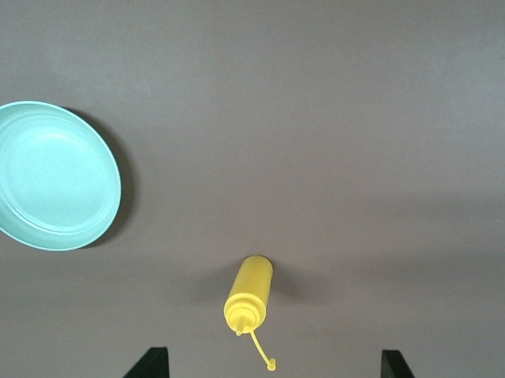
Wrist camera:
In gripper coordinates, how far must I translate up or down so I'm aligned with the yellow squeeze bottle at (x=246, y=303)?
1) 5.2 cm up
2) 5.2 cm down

2

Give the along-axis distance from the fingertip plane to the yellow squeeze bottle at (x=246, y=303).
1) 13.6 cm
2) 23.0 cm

2

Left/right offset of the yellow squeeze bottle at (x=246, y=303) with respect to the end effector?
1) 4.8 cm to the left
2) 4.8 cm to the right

1

